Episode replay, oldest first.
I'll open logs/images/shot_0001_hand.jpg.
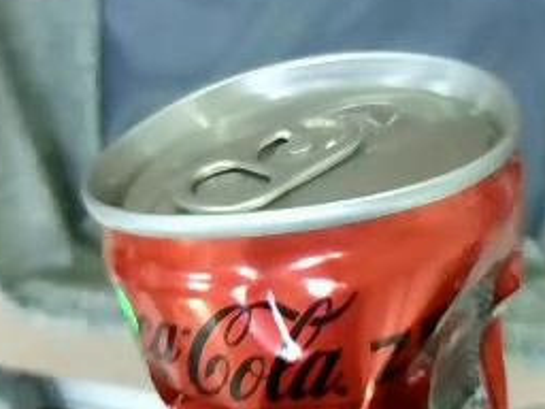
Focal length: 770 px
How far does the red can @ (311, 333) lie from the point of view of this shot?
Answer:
0.100 m.
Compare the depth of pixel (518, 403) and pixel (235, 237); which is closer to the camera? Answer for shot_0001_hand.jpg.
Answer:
Pixel (235, 237).
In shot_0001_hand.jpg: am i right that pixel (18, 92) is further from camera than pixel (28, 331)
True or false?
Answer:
False.
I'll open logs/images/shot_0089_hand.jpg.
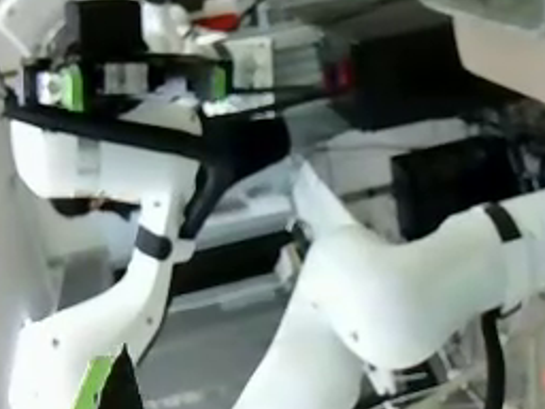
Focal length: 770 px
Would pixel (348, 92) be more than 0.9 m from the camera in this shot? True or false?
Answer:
True.
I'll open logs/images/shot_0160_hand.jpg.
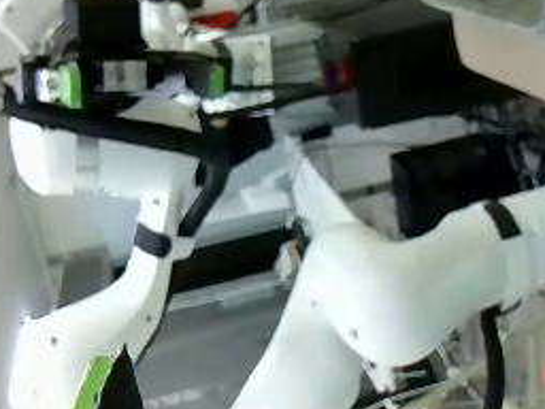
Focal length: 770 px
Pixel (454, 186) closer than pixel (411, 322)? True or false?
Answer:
False.
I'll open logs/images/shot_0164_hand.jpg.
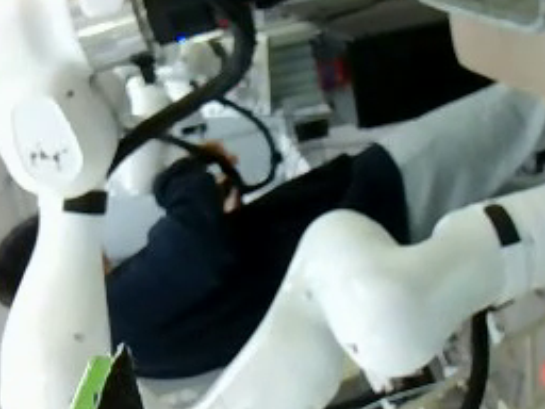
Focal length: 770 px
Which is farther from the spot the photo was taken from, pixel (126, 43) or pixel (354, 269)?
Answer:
Pixel (354, 269).
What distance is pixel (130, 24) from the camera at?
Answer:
0.572 m.
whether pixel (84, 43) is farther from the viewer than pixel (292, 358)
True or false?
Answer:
False.
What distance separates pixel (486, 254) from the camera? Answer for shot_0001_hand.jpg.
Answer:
0.108 m.
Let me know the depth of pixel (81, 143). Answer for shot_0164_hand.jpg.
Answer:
0.596 m.
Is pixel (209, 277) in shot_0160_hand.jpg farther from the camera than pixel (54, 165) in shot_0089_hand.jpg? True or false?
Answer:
True.
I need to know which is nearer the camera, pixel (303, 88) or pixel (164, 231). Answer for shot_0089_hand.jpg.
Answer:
Pixel (164, 231).
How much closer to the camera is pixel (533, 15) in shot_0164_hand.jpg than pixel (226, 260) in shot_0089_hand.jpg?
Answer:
5.168 m.
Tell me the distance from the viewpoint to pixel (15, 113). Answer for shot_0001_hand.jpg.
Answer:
0.318 m.
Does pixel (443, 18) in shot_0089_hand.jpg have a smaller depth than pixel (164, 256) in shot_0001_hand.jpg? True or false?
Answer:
False.
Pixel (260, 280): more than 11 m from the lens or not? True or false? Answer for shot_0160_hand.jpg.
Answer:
False.
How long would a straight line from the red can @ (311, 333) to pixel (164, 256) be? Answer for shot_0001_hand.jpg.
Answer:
0.022 m.
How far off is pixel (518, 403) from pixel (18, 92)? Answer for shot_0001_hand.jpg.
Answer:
0.296 m.
